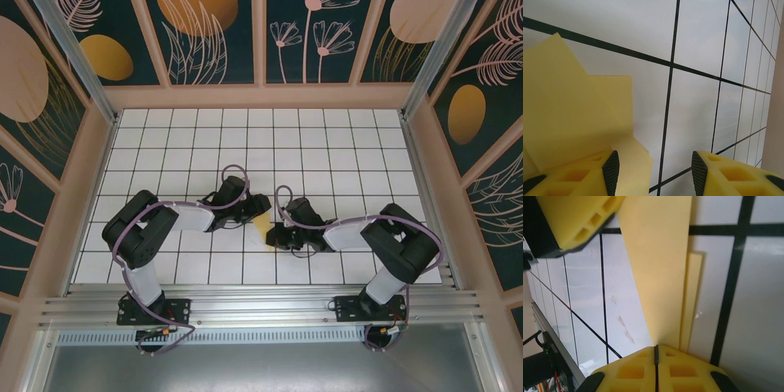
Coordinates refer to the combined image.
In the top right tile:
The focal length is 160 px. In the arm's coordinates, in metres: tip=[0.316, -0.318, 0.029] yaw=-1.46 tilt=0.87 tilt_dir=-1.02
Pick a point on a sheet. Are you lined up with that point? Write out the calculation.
Sheet: pixel (568, 106)
Spot straight below the gripper: (631, 147)
Error right in the image ≈ -0.039 m
Error up in the image ≈ 0.032 m
Image right, in the arm's axes = (cos(yaw), sin(yaw)) = (cos(-1.46), sin(-1.46)) = (0.111, -0.994)
Image up, in the arm's axes = (-sin(yaw), cos(yaw)) = (0.994, 0.111)
Move = error right × image right + error up × image up = -0.039 × (0.111, -0.994) + 0.032 × (0.994, 0.111) = (0.027, 0.042) m
Target = tip + move = (0.316, -0.318) + (0.027, 0.042) = (0.343, -0.276) m
Distance to move = √(0.027² + 0.042²) = 0.050 m
Lined up (within 0.02 m)? 0.050 ≥ 0.02, so no
